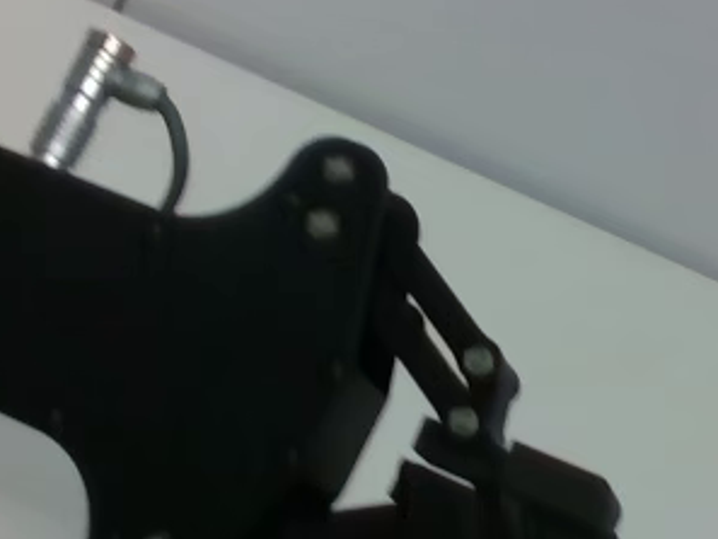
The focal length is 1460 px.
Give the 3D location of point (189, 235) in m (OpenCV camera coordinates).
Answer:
(-0.026, -0.005, 0.231)

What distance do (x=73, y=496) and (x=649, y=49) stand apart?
38.3 centimetres

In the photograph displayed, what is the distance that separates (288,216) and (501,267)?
48.5cm

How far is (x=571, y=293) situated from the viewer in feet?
2.358

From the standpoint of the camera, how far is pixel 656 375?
0.695 metres

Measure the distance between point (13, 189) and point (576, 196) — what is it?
558 mm

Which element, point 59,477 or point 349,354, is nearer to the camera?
point 349,354

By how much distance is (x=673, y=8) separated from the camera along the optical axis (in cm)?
70.6

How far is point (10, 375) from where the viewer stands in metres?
0.235

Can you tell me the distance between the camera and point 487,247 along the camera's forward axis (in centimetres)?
71.4

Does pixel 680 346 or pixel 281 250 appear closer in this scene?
pixel 281 250

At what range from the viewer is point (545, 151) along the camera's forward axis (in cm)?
75.8

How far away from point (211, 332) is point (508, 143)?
54.7 centimetres

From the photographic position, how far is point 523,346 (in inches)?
26.04

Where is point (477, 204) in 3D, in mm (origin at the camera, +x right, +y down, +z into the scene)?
(60, -33, 743)

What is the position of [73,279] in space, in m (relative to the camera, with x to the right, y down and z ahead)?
(-0.045, 0.002, 0.236)

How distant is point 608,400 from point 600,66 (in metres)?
0.174

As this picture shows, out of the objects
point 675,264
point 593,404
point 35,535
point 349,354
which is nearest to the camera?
point 349,354

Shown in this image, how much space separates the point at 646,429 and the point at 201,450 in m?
0.467

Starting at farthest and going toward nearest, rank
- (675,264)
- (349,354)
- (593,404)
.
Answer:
(675,264), (593,404), (349,354)

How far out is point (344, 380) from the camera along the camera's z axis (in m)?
0.220

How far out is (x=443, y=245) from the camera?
0.698 m

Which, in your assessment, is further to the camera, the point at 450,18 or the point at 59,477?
the point at 450,18
